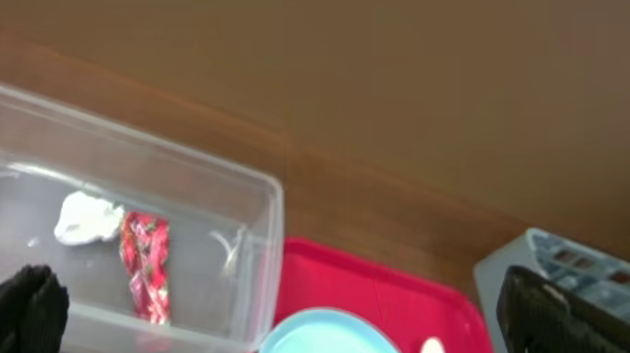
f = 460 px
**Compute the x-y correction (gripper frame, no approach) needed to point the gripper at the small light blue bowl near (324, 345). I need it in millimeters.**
Right 43 mm; down 337 mm

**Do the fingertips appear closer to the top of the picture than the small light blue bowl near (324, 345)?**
Yes

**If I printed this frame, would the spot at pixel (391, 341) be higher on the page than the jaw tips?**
No

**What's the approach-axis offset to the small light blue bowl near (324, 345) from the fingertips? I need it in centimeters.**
25.3 cm

